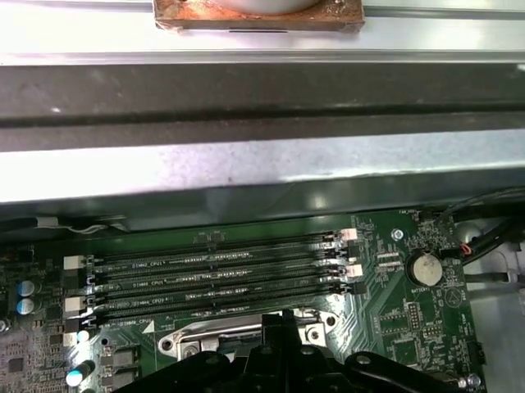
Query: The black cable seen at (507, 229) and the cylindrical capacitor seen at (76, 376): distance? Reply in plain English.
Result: About 283 millimeters.
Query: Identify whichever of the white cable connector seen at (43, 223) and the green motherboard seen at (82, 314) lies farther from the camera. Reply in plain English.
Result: The green motherboard is the more distant one.
